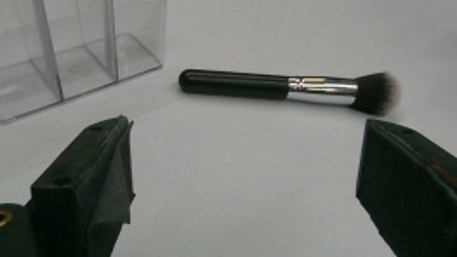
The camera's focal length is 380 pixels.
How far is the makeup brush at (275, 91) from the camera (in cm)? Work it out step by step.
Physical size ≈ 15.7 cm
Edge pixels: (183, 90), (398, 94)
Size in the image = √((398 - 183)² + (94 - 90)²) = 215 px
Distance from the camera = focal length · physical size / size in the image = 380 · 15.7 / 215 = 27.7 cm
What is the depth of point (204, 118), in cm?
26.4
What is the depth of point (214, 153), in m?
0.241
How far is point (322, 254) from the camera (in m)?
0.198
